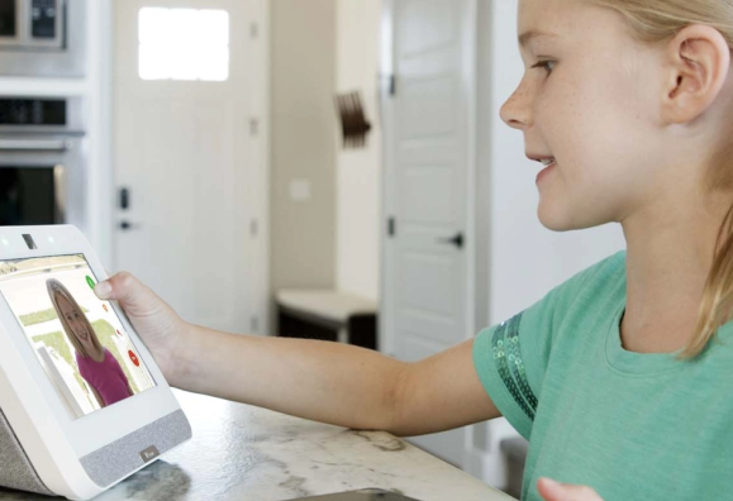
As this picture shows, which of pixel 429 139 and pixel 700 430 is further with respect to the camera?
pixel 429 139

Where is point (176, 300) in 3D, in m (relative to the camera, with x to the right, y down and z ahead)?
(-1.18, 0.31, 6.59)

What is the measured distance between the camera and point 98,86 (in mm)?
2659

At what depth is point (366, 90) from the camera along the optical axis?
6200mm

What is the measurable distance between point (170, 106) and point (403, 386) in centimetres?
556

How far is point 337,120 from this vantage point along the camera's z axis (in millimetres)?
6862

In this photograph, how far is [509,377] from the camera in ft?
3.75

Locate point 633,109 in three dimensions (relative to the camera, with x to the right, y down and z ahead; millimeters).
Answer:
(227, -120, 897)

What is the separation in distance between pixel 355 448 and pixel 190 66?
18.9 ft

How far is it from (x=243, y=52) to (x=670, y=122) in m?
5.97

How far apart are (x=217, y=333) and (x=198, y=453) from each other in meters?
0.19

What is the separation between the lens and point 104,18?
2.70m

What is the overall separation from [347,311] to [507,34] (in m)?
2.10

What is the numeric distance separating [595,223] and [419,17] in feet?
12.1

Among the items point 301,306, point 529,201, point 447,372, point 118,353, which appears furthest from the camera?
point 301,306

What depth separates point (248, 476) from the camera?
94 centimetres

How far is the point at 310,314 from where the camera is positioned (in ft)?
19.5

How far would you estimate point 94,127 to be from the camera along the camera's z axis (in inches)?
105

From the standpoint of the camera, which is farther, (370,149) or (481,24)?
(370,149)

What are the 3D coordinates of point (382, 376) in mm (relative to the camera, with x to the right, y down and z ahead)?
(19, 145, 1215)

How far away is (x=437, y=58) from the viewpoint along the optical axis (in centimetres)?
430

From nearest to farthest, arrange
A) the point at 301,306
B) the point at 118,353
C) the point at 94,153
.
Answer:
the point at 118,353 < the point at 94,153 < the point at 301,306

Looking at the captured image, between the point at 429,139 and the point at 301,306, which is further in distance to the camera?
the point at 301,306
